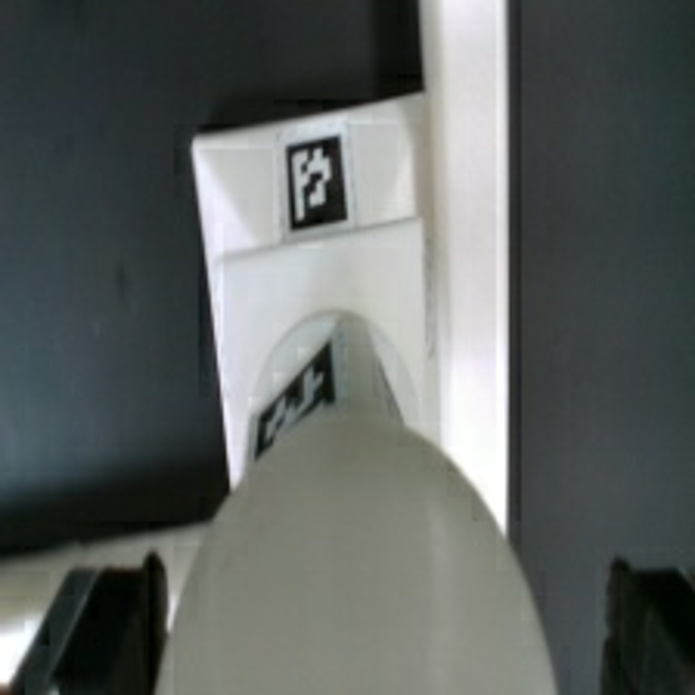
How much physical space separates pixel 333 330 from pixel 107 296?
11.7 centimetres

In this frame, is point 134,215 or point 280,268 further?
point 134,215

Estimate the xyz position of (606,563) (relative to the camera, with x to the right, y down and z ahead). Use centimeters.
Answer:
(11.8, 5.8, 22.9)

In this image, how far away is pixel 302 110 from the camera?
184 mm

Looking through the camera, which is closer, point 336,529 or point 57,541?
point 336,529

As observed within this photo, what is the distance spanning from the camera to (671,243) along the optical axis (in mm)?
205

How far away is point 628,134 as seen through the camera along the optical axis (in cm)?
19.6

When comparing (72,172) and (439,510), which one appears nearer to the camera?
(439,510)

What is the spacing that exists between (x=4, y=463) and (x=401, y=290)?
0.171m

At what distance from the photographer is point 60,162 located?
181 mm

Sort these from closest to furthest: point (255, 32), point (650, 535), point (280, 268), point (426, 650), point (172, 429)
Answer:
1. point (426, 650)
2. point (280, 268)
3. point (255, 32)
4. point (172, 429)
5. point (650, 535)

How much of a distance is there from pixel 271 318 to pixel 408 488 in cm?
6.6

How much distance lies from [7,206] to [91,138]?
0.035 m

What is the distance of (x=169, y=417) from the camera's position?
0.200 metres

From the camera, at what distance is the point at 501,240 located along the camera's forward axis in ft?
0.548

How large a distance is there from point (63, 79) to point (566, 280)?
7.80 inches

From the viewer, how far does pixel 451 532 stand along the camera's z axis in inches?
2.94

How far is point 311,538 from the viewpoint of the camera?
74mm

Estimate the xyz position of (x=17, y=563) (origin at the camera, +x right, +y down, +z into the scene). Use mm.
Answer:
(-139, 52, 203)

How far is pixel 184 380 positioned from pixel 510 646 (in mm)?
157

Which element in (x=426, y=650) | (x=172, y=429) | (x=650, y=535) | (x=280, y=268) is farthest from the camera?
(x=650, y=535)

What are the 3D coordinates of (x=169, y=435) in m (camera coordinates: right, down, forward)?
(-0.075, 0.022, 0.202)

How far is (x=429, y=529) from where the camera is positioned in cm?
7.5
